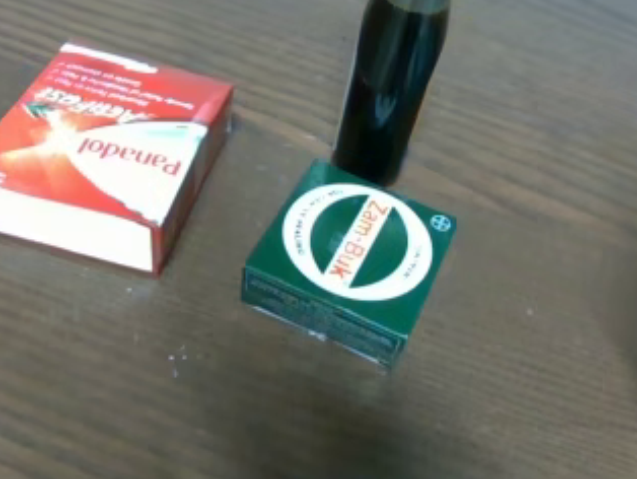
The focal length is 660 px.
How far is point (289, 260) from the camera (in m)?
0.233
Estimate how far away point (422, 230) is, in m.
0.251
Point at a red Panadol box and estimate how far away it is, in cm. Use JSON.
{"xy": [88, 167], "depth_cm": 23.4}
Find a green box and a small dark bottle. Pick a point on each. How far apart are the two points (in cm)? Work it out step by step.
Green box: pixel (345, 260), depth ≈ 23.6 cm
Small dark bottle: pixel (404, 27), depth ≈ 23.7 cm
Difference in the image plane ≈ 8.7 cm
Depth difference = 23.7 − 23.6 = 0.1 cm
Total distance = √(difference in the image plane² + depth difference²) = √(8.7² + 0.1²) = 8.7 cm
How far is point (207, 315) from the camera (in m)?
0.241
